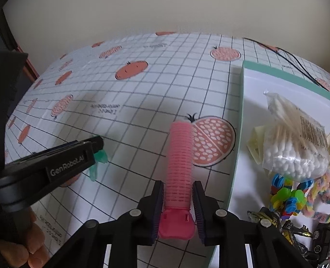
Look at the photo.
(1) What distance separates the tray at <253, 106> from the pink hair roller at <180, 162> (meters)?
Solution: 0.135 m
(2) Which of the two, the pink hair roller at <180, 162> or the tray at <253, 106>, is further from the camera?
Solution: the tray
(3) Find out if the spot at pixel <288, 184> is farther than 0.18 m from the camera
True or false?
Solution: false
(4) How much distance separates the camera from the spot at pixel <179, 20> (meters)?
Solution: 0.358 m
